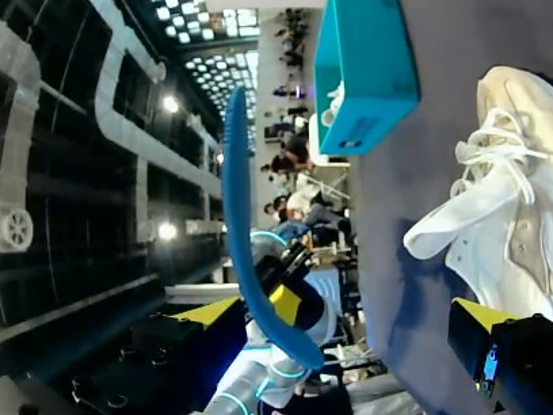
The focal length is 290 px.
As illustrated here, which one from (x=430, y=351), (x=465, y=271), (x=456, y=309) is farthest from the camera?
(x=430, y=351)

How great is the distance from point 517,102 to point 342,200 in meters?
3.977

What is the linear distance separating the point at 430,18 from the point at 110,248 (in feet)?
20.619

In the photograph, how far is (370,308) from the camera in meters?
0.865

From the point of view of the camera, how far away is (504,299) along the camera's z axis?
0.169m

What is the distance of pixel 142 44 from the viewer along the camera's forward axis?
584.7 cm

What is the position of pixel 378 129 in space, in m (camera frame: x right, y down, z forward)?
(0.218, -0.171, 0.574)

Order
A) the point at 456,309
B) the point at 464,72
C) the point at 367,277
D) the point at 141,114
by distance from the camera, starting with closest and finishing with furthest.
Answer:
the point at 456,309 < the point at 464,72 < the point at 367,277 < the point at 141,114

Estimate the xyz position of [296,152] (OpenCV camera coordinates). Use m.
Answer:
(0.291, -0.845, 4.350)

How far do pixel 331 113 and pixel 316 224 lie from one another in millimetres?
3166

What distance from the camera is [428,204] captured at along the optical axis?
0.432 m

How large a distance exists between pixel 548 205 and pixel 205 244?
27.362ft

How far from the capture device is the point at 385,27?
1.429ft

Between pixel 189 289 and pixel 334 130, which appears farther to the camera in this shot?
pixel 189 289

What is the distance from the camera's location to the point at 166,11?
558.2cm

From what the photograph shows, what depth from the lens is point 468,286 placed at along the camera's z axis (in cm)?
31.9

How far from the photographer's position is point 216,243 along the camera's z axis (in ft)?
26.884

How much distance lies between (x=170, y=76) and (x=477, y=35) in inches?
335.17

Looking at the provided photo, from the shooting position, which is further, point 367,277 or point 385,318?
point 367,277

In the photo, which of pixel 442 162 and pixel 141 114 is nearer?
pixel 442 162

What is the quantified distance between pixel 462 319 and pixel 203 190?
8730 mm

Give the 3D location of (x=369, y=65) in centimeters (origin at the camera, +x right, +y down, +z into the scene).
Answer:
(14.9, -24.6, 42.9)

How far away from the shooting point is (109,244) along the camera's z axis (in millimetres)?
5195
